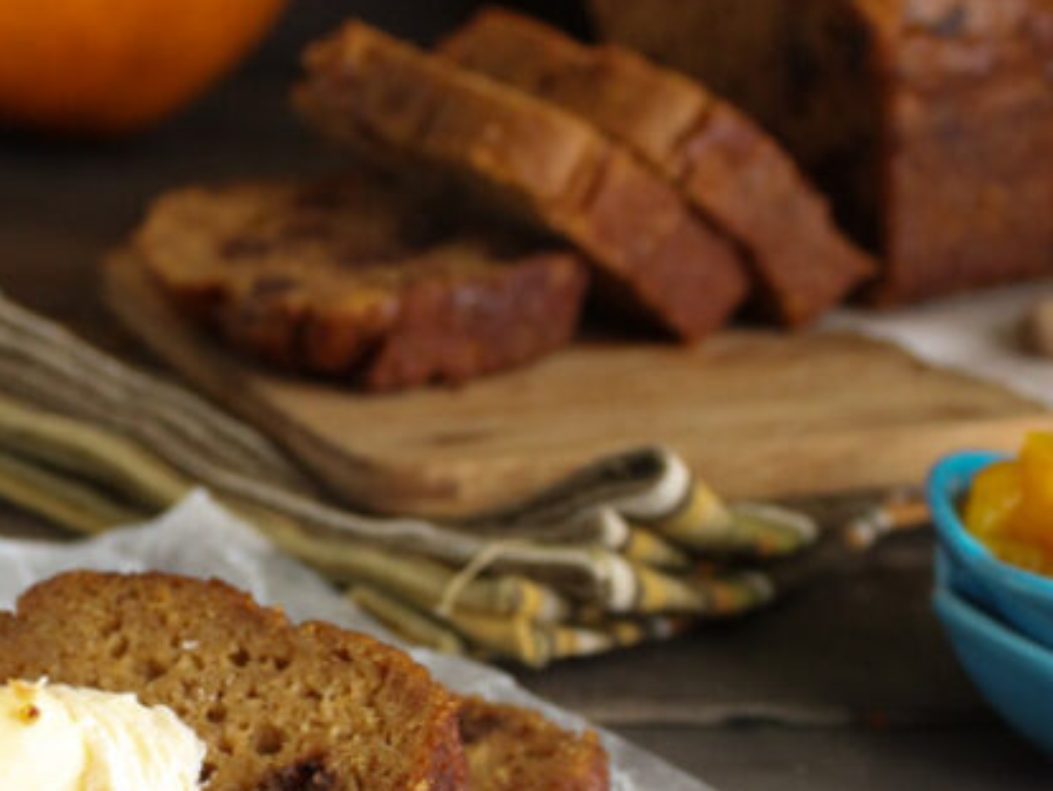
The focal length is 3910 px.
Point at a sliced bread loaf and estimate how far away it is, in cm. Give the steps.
Pixel: (525, 171)
Edges: (311, 52), (743, 296)
Apparent size = √((743 − 311)² + (296 − 52)²) = 496 px
True size ≈ 9.7 cm
Depth = focal length × true size ÷ apparent size = 3910 × 9.7 ÷ 496 = 76.5 cm
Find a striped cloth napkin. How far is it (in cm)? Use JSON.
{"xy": [392, 568], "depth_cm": 67.5}
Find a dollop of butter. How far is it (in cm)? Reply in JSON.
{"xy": [39, 787], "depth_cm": 55.4}
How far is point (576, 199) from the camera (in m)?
0.755
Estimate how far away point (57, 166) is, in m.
0.921
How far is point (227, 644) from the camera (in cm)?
59.6
